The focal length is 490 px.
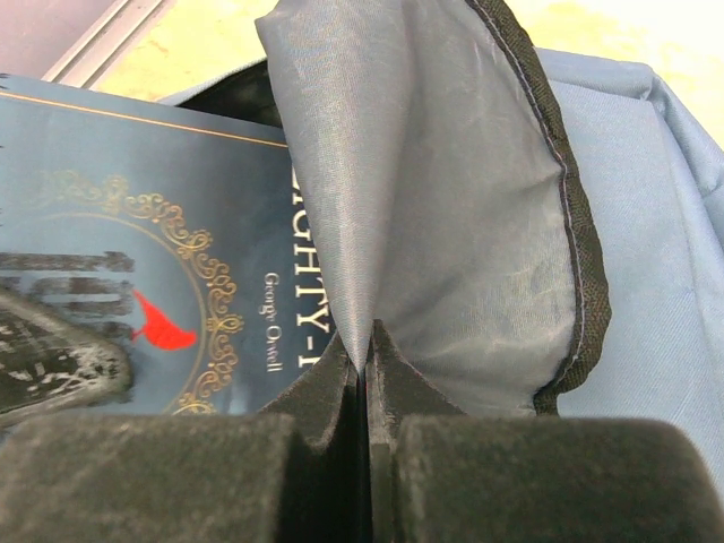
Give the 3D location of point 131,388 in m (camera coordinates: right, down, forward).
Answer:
(-0.062, 0.031, 0.131)

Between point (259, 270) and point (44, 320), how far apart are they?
5.9 centimetres

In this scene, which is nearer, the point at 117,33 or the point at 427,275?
the point at 427,275

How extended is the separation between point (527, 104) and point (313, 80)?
101 millimetres

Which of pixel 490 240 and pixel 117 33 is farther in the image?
pixel 117 33

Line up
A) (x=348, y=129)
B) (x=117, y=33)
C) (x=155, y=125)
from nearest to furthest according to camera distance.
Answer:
(x=348, y=129) → (x=155, y=125) → (x=117, y=33)

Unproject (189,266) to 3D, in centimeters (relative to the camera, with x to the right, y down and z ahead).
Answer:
(-5.1, -0.1, 14.5)

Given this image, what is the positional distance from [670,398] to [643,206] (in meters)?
0.094

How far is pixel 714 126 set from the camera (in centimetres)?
32.3

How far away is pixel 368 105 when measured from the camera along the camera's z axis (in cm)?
13.4

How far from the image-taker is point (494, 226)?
186mm

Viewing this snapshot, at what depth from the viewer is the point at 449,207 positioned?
0.575 feet

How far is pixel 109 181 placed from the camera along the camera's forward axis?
14.0 cm

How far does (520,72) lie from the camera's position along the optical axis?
0.637 feet

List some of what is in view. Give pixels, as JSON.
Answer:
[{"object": "blue cover", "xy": [106, 249]}]

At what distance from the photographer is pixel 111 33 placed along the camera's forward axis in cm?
44.6

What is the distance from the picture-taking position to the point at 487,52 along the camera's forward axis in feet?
0.613

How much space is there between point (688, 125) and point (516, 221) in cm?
13.8
